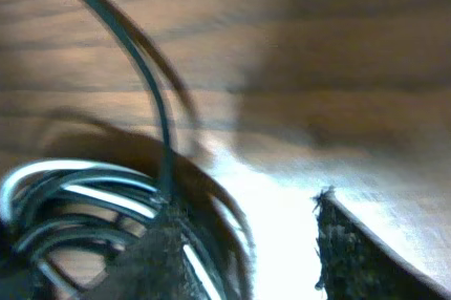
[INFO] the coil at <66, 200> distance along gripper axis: 4.5 centimetres
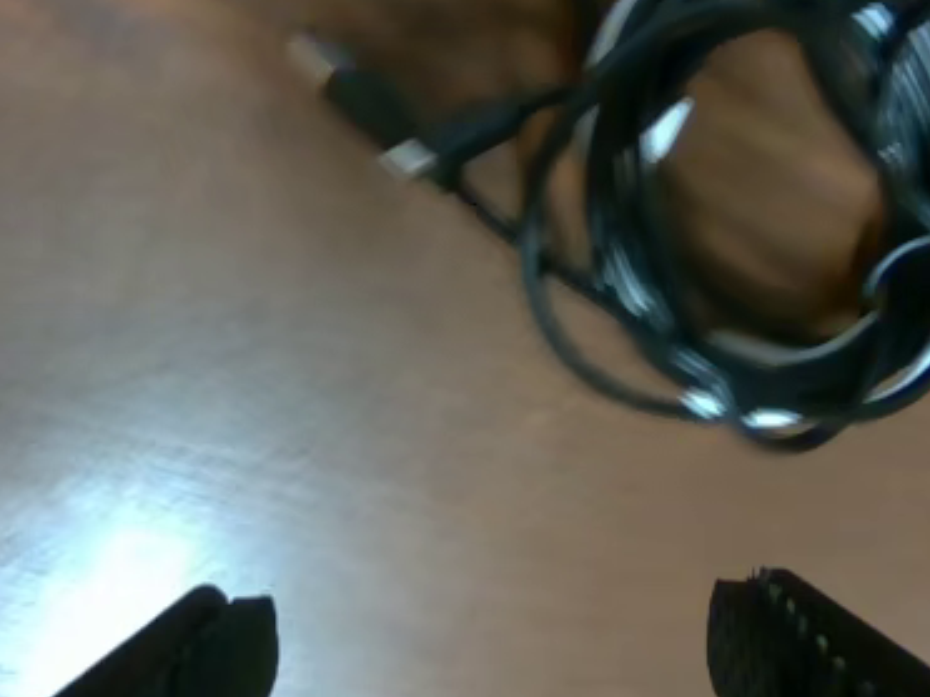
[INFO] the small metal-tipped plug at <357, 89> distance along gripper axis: 10.5 centimetres
